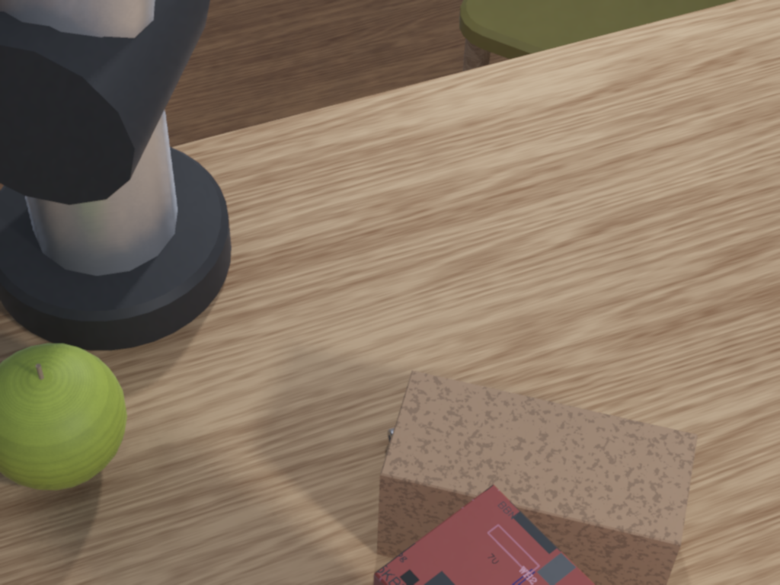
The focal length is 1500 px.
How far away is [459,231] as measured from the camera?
893 millimetres

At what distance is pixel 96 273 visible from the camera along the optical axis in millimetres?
819

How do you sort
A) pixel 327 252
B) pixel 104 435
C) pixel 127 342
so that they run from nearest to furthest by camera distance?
1. pixel 104 435
2. pixel 127 342
3. pixel 327 252

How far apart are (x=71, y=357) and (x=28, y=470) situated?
5.9 centimetres

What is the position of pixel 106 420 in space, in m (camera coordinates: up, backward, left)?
(-0.063, -0.743, 0.141)

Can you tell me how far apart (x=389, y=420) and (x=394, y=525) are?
0.090 meters

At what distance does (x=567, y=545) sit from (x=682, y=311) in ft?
0.683

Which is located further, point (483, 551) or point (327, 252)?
point (327, 252)

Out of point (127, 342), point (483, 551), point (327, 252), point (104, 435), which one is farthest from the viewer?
point (327, 252)

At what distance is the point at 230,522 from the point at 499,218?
0.257 m

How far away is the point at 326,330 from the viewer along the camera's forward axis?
2.774 ft

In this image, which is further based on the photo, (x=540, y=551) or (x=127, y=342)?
(x=127, y=342)

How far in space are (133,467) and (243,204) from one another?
0.627 feet

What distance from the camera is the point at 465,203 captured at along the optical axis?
0.907 m

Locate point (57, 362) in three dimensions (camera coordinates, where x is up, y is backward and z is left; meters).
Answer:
(-0.035, -0.744, 0.165)

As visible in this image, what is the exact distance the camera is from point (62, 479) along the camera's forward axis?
743 millimetres

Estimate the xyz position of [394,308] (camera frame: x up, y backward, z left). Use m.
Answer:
(-0.009, -0.856, -0.003)

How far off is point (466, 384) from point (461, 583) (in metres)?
0.175

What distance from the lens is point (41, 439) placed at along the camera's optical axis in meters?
0.728

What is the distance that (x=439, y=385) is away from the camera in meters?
0.729

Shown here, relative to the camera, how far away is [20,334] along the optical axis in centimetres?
83.8

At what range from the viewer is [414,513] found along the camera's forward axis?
717 mm

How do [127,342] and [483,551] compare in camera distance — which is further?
[127,342]
